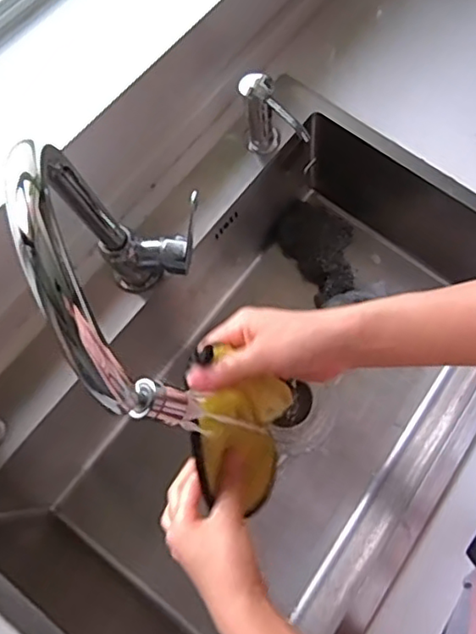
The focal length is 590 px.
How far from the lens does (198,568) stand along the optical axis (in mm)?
524

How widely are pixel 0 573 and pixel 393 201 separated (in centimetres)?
66.7

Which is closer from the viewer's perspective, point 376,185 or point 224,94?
point 224,94

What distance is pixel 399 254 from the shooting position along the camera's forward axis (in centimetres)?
87.7

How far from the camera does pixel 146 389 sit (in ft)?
1.36

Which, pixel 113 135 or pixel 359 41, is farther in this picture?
pixel 359 41

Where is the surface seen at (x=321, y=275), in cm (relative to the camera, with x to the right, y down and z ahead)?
(12.5, -6.4, 86.7)

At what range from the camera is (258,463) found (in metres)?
0.58

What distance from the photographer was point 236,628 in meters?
0.49

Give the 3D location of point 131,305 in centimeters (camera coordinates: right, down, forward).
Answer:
(-12.2, -1.9, 73.4)

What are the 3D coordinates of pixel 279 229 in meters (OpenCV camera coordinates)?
(0.063, -0.133, 0.875)

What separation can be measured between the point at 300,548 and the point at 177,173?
1.658 feet

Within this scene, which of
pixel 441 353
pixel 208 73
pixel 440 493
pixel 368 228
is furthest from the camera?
pixel 368 228

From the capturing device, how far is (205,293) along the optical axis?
0.83 meters

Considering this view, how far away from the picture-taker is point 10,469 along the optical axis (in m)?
0.83

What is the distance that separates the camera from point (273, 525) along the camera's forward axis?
0.81 metres

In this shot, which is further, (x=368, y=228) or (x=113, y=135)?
(x=368, y=228)

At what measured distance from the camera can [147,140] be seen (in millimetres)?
722

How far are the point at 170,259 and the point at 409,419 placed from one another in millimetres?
418

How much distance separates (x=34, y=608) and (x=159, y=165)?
1.548 ft

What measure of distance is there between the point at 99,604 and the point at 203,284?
0.37 metres

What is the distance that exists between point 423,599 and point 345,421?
265mm

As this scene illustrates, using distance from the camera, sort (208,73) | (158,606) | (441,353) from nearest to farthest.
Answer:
(441,353) < (208,73) < (158,606)
